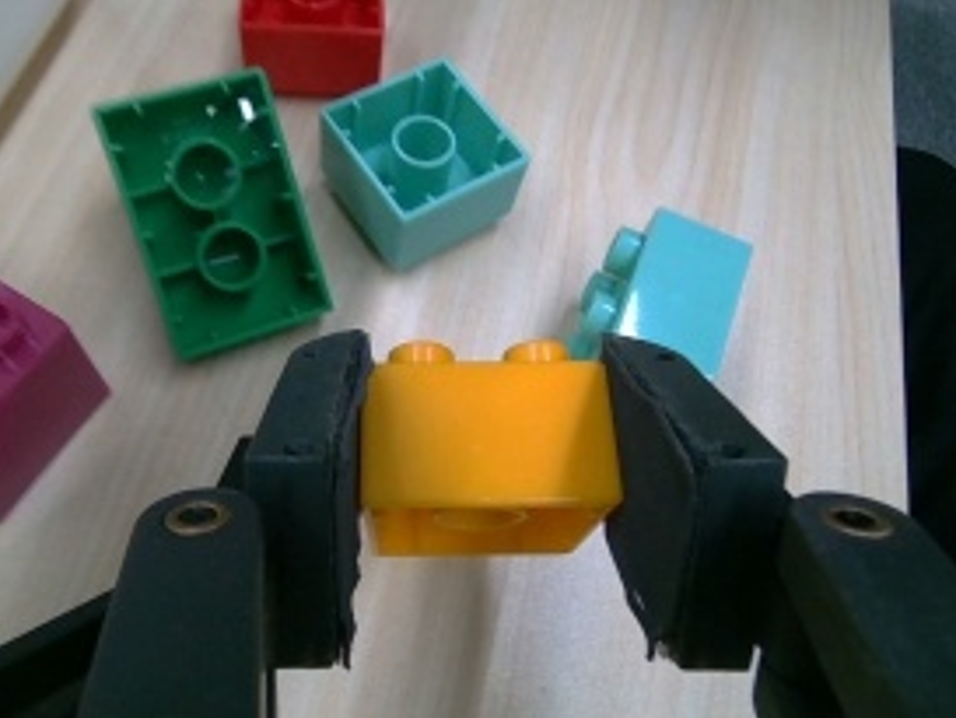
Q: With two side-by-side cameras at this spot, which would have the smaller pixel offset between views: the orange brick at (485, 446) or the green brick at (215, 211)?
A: The green brick.
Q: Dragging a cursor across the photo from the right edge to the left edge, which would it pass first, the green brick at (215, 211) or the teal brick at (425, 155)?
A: The teal brick.
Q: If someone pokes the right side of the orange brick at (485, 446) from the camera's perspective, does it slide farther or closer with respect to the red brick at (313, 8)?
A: Closer.
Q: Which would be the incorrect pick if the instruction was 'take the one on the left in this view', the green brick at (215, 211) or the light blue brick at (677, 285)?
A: The light blue brick.
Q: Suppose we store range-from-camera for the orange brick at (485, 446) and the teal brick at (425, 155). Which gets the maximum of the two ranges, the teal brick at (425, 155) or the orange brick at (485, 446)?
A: The teal brick.
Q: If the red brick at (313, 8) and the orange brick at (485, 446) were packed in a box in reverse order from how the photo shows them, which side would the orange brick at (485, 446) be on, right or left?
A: Left.
